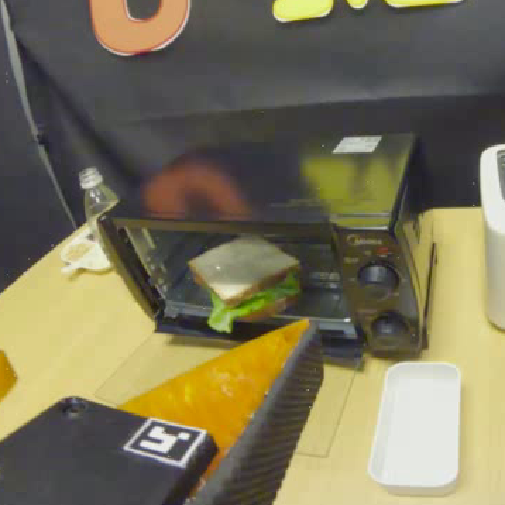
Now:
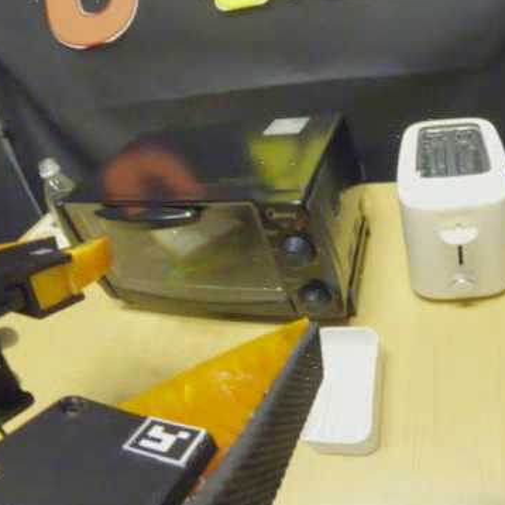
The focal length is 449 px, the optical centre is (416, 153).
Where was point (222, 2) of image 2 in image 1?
[281, 12]
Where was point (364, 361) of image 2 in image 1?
[446, 399]
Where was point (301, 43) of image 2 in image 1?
[363, 58]
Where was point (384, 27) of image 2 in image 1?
[451, 44]
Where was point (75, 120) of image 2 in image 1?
[118, 131]
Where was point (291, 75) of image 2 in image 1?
[352, 91]
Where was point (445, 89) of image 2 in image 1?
out of view
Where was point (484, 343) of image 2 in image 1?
out of view
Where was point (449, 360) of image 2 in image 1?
out of view
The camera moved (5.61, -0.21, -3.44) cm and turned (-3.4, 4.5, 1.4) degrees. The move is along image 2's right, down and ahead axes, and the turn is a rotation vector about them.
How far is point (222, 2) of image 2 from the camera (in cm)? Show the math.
In image 1: (281, 12)
Lens distortion: too large to triangulate
Depth by eye ~ 75.5 cm
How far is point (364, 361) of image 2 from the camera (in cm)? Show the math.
In image 1: (446, 399)
Lens distortion: too large to triangulate
Depth by eye ~ 42.6 cm
